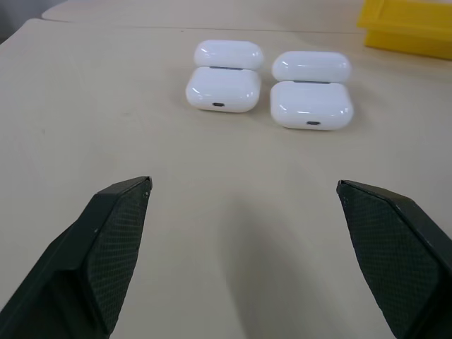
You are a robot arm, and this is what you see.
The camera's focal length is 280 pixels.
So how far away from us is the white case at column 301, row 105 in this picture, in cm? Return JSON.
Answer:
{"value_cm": 17.1}
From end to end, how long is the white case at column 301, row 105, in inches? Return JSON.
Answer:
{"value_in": 2.0}
